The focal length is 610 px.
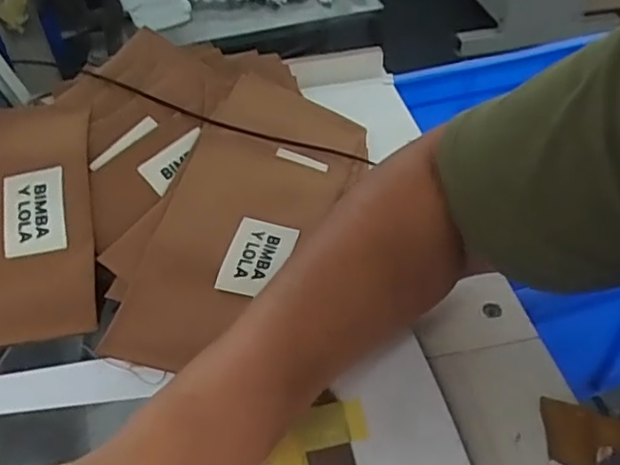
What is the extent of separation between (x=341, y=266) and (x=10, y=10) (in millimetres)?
1848

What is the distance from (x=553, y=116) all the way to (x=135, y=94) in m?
0.311

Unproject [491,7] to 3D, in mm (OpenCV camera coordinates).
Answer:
(619, -768, 2096)

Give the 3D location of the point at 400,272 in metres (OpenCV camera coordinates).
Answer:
(0.048, 0.021, 0.326)

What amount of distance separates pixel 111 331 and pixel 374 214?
0.182 meters

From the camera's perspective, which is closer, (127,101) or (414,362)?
(414,362)

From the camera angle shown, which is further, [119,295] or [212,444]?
[119,295]

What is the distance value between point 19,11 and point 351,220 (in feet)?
5.994

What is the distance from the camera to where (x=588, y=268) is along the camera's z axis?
0.304 meters

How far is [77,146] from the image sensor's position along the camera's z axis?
429mm

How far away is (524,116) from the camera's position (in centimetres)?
30.0

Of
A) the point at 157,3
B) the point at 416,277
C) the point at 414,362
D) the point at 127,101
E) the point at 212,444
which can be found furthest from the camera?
the point at 157,3

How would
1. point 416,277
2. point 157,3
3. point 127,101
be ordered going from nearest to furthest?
point 416,277, point 127,101, point 157,3

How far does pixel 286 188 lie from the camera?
442 mm

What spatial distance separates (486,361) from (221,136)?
0.247m

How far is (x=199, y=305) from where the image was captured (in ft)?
1.273

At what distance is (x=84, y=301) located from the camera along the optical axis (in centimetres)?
39.9

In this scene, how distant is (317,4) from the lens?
5.346 ft

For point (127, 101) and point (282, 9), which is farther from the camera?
point (282, 9)

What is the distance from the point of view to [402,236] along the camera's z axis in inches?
13.08

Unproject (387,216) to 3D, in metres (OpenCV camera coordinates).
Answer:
(0.042, -0.009, 0.335)

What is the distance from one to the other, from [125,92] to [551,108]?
316 millimetres

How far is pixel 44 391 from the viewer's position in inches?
14.15
